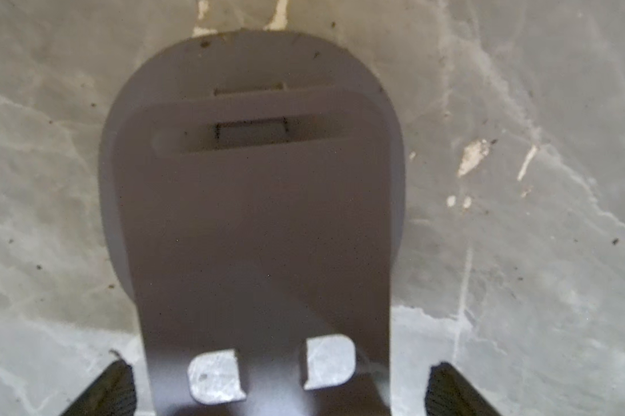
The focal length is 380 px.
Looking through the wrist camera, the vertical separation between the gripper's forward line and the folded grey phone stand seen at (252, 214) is 4 cm up.
